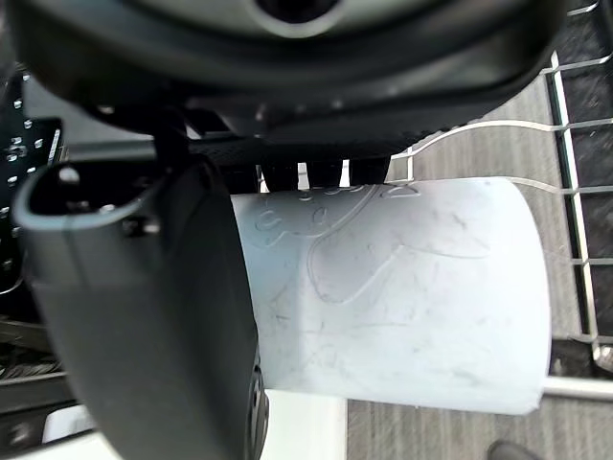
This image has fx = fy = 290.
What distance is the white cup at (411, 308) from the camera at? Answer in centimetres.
Approx. 7.4 cm
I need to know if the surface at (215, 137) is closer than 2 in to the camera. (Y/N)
N
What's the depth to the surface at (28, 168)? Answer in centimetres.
Approx. 16.7 cm
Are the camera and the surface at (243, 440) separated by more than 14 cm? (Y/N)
N
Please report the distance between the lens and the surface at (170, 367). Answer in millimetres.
Approx. 50 mm
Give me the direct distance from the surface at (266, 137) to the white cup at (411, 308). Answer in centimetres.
Approx. 5.4 cm
